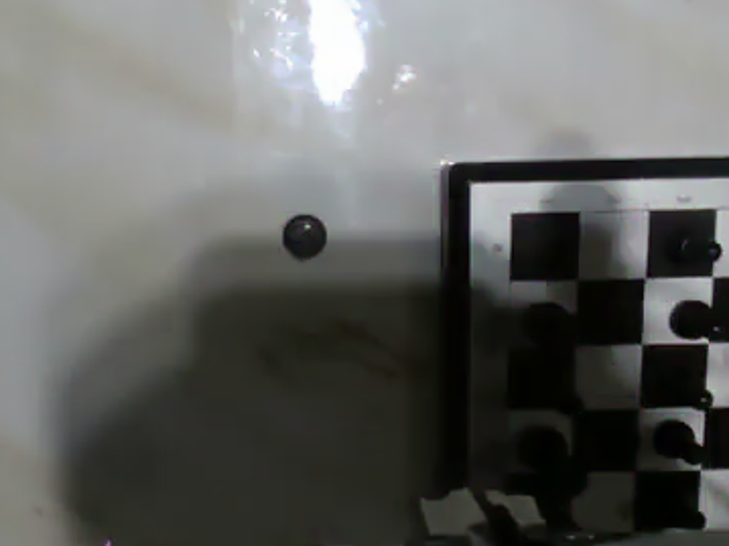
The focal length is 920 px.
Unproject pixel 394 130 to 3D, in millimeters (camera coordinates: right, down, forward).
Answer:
(10, -47, 306)

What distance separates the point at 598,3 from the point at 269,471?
0.19m

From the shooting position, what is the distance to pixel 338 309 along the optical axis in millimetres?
315

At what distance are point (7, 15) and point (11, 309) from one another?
0.10 metres

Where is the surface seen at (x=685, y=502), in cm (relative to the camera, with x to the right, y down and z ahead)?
(10.7, 7.7, 31.2)

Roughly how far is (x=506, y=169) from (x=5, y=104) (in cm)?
16.8

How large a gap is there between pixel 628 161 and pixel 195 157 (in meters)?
0.14

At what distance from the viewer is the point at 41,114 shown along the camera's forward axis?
30.4cm

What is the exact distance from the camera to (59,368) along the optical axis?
31.8 centimetres

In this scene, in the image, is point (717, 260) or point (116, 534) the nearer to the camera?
point (717, 260)

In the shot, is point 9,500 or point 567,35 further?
point 9,500

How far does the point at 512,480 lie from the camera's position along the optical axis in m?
0.32

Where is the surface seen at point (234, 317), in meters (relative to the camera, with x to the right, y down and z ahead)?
(-0.045, 0.015, 0.315)

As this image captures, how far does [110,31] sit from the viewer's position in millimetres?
300

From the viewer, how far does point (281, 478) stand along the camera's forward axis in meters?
0.33

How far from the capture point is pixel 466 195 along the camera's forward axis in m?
0.31

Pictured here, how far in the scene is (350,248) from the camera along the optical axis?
1.022ft

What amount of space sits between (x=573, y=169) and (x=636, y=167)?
20 mm

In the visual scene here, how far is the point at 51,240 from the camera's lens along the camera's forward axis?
1.019 feet

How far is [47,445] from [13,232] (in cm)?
7.7
